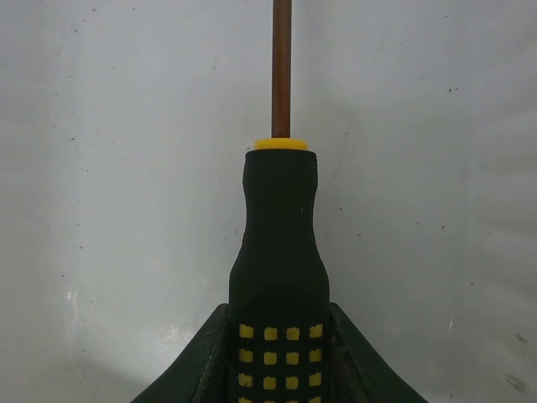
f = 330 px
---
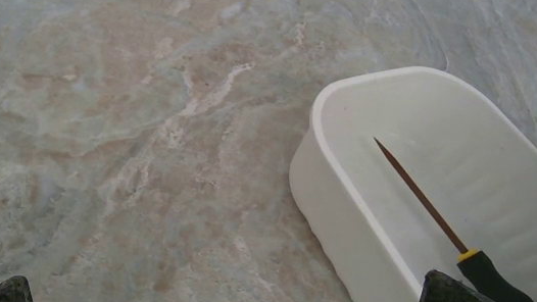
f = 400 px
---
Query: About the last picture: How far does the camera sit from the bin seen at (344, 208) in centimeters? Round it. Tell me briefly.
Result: The camera is 21 centimeters from the bin seen at (344, 208).
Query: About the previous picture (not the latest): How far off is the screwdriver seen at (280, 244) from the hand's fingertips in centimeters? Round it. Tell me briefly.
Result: I'd put it at 3 centimeters.
